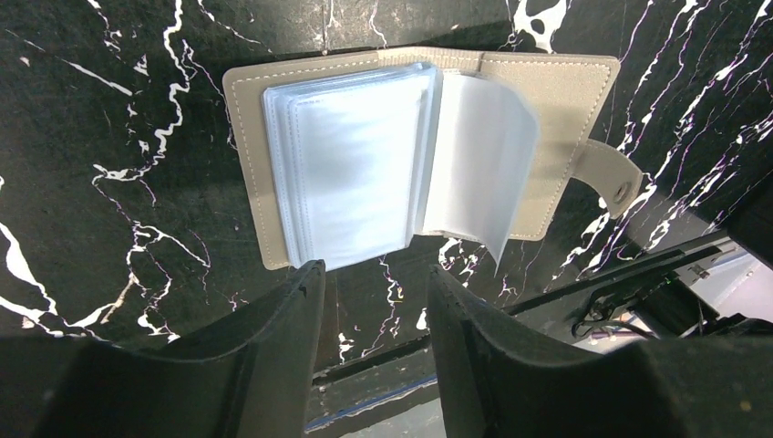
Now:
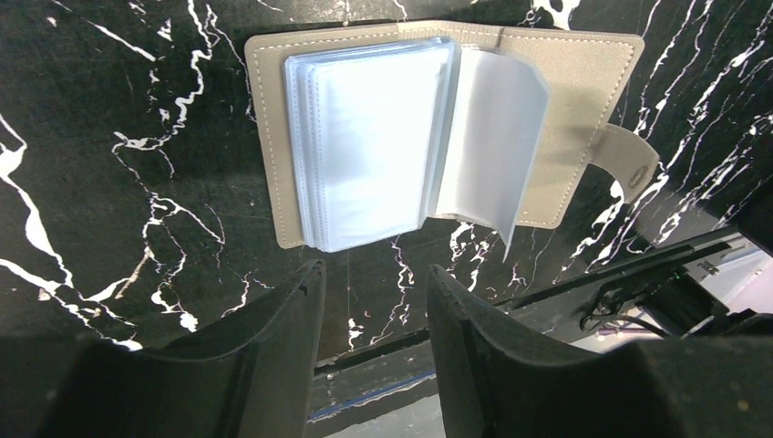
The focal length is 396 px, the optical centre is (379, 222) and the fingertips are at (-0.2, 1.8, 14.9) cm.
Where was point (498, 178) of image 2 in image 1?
[484, 195]
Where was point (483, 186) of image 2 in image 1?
[470, 203]
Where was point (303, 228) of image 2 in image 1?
[288, 250]
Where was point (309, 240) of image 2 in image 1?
[295, 261]
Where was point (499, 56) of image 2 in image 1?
[480, 80]
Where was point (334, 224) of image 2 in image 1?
[319, 245]
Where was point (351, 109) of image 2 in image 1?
[333, 136]
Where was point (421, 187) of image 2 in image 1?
[407, 206]
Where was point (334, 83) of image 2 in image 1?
[315, 112]
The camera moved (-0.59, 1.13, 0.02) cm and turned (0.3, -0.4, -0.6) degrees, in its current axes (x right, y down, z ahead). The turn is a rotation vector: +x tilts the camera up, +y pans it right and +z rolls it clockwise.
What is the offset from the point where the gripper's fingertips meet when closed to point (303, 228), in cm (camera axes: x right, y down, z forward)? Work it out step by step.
In image 1: (288, 250)
Lens distortion: small
With the camera's turn undone = (288, 250) rotated by (-0.3, 0.4, 0.6) degrees = (291, 251)
Shift in y = 251 − 228 = 23 px
Pixels from centre = 251 − 222 = 29 px
Depth = (focal length × move down − pixels from centre × move ahead) / shift = (396 × 1.13 − 29 × 0.02) / 23 = (447.48 − 0.58) / 23 = 446.9 / 23 = 19.4 cm
Right of the camera = (x − centre x) × depth / focal length = (303 − 379) × 19.4 / 396 = -3.7 cm
Down from the camera = (y − centre y) × depth / focal length = (228 − 222) × 19.4 / 396 = 0.3 cm
From the fingertips = (right, down, depth) − fingertips = (-3.7, 0.3, 19.4) − (-0.2, 1.8, 14.9) = (-3.5, -1.5, 4.5) cm
Between the fingers? no
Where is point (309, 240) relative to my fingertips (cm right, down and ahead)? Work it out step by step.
In image 1: (295, 261)
Lens distortion: small
With the camera's turn undone = (295, 261) rotated by (-0.3, 0.4, 0.6) degrees = (297, 262)
Shift in y = 262 − 240 = 22 px
Pixels from centre = 262 − 222 = 40 px
Depth = (focal length × move down − pixels from centre × move ahead) / shift = (396 × 1.13 − 40 × 0.02) / 22 = (447.48 − 0.8) / 22 = 446.68 / 22 = 20.3 cm
Right of the camera = (x − centre x) × depth / focal length = (309 − 379) × 20.3 / 396 = -3.6 cm
Down from the camera = (y − centre y) × depth / focal length = (240 − 222) × 20.3 / 396 = 0.9 cm
From the fingertips = (right, down, depth) − fingertips = (-3.6, 0.9, 20.3) − (-0.2, 1.8, 14.9) = (-3.4, -0.9, 5.4) cm
Between the fingers? no
